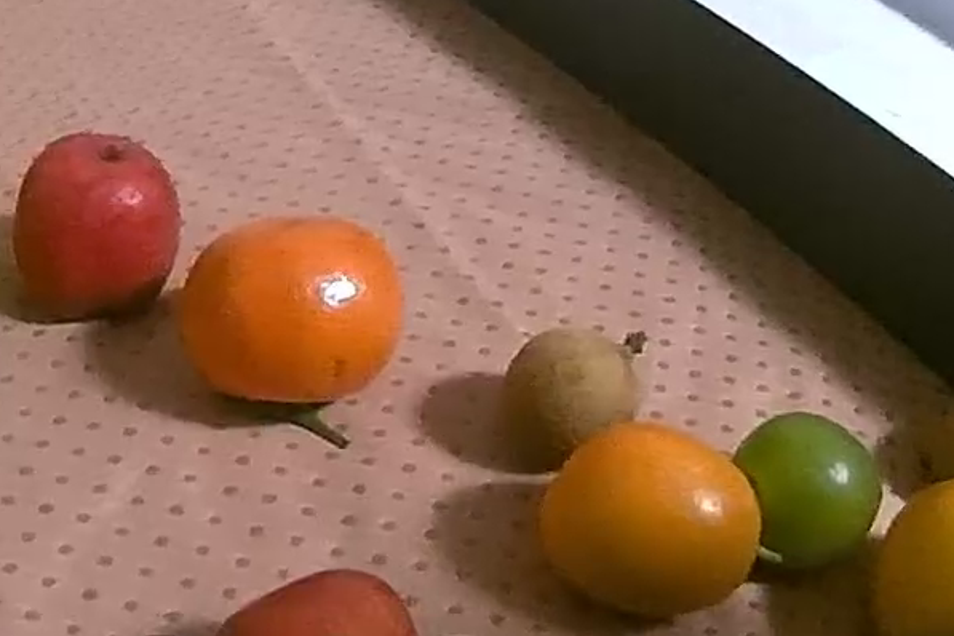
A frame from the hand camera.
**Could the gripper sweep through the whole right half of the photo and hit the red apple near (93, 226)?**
No

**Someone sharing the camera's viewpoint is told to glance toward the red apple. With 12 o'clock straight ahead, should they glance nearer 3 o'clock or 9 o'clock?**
9 o'clock

